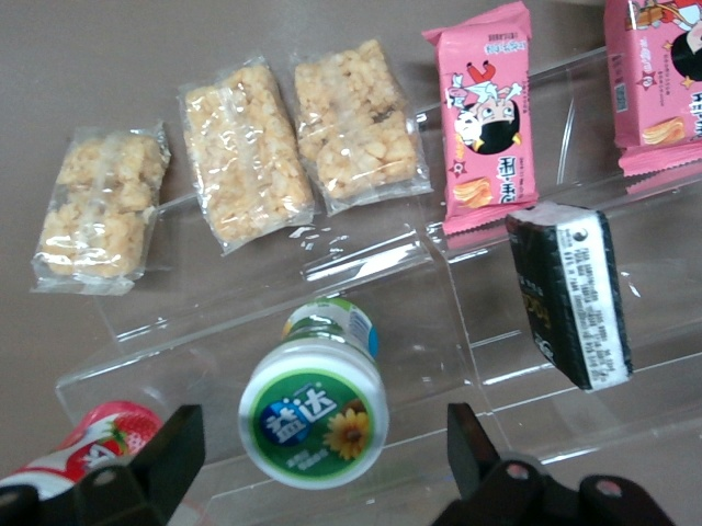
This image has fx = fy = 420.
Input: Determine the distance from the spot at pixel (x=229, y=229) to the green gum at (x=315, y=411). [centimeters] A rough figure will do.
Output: 15cm
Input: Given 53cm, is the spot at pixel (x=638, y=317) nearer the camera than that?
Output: yep
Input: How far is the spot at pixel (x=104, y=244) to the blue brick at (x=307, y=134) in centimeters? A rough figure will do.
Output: no blue brick visible
